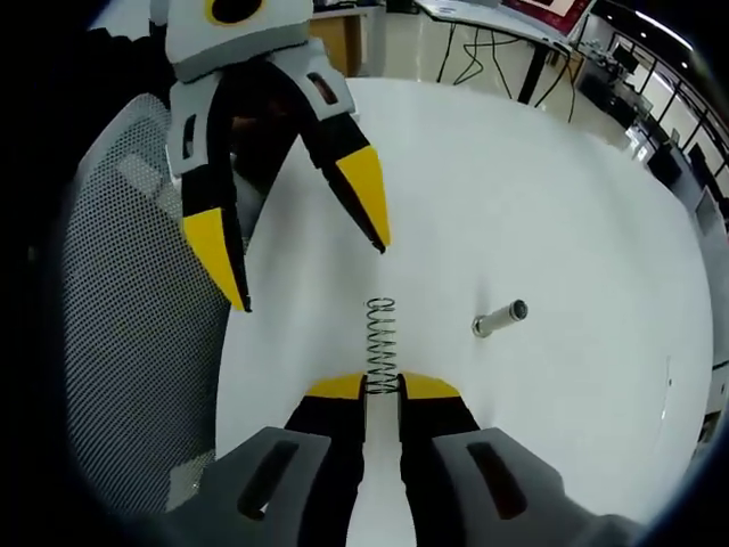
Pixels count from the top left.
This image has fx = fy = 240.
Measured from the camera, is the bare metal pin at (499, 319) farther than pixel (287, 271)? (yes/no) No
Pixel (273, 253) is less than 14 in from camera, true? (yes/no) Yes
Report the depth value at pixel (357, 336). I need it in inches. Its depth is about 6.7 in.
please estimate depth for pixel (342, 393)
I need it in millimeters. 89 mm, roughly.
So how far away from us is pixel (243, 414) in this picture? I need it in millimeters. I'd say 146 mm.
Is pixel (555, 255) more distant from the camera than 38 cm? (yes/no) No
